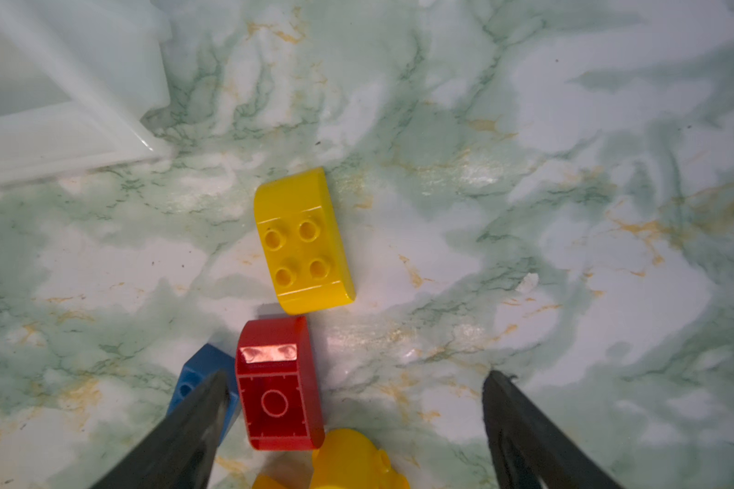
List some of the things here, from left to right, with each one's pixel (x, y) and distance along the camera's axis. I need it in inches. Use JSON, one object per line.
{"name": "red toy brick", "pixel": [275, 369], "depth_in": 5.6}
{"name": "yellow toy brick", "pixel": [297, 228], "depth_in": 5.2}

